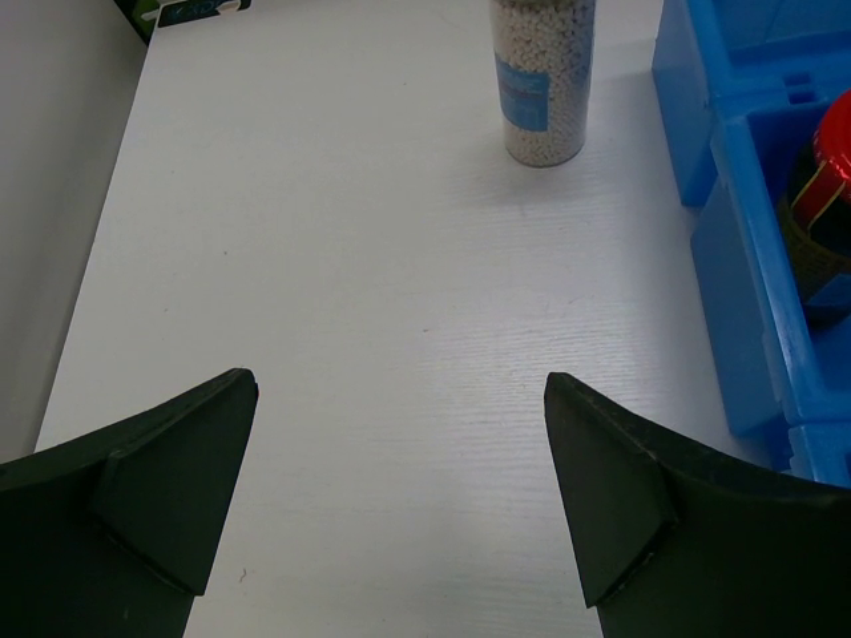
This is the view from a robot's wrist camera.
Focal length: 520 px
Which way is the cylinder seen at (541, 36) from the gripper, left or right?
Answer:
right
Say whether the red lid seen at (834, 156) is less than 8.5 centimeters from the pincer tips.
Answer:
No
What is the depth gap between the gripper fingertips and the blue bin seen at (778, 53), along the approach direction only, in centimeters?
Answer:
30.4
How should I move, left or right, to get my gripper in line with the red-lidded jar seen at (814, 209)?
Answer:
right
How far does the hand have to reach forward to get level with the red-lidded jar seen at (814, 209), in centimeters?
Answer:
9.1
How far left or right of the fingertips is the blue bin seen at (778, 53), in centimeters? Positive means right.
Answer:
26.3
